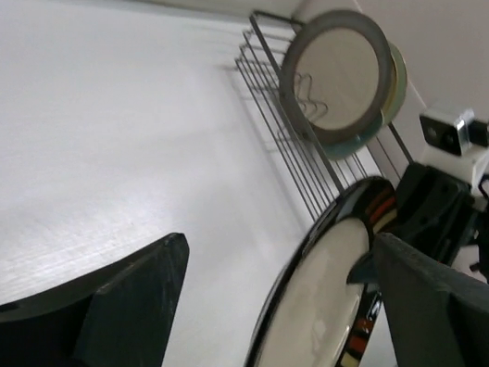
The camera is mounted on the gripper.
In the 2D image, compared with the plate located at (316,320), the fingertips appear higher.
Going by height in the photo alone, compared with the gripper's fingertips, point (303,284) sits lower.
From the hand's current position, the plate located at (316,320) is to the right.
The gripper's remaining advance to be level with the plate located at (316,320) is 23 mm.
